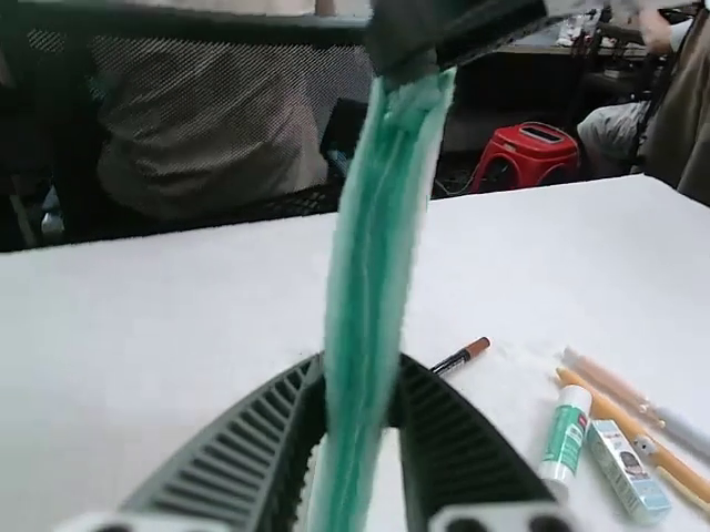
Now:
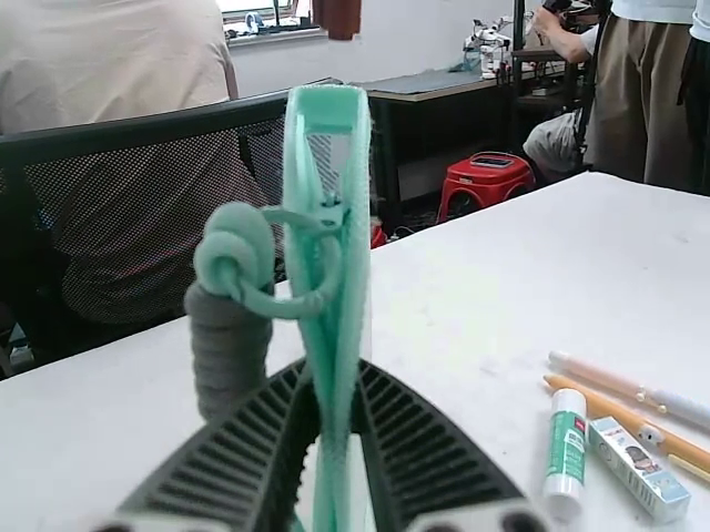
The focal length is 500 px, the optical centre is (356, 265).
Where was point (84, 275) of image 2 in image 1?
[127, 160]
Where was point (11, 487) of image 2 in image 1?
[49, 352]
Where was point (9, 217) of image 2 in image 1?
[65, 87]
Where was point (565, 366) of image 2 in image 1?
[578, 363]
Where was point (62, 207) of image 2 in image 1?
[118, 88]
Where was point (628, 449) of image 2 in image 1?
[622, 453]
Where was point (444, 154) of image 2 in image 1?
[495, 114]
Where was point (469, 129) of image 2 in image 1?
[528, 94]
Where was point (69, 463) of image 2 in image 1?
[106, 342]
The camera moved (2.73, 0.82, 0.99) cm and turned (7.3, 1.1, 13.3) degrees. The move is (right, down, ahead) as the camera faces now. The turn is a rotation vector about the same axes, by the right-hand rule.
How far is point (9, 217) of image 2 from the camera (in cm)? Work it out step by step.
In image 1: (65, 87)
Lens distortion: small
Without the rotation = (65, 87) rotated by (-7.3, -1.1, -13.3) degrees = (35, 224)
Shift in x = 35 - 9 = 26 px
Pixels from centre = 35 - 356 = -321 px
Depth = (focal length * move right - pixels from centre * move ahead) / shift = (500 * 2.73 - (-321) * 0.99) / 26 = (1365 - (-317.79)) / 26 = 1682.79 / 26 = 64.7 cm
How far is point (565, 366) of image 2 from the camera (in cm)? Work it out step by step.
In image 1: (578, 363)
Lens distortion: small
Without the rotation = (578, 363) rotated by (-7.3, -1.1, -13.3) degrees = (597, 375)
Shift in x = 597 - 565 = 32 px
Pixels from centre = 597 - 356 = 241 px
Depth = (focal length * move right - pixels from centre * move ahead) / shift = (500 * 2.73 - 241 * 0.99) / 32 = (1365 - 238.59) / 32 = 1126.41 / 32 = 35.2 cm
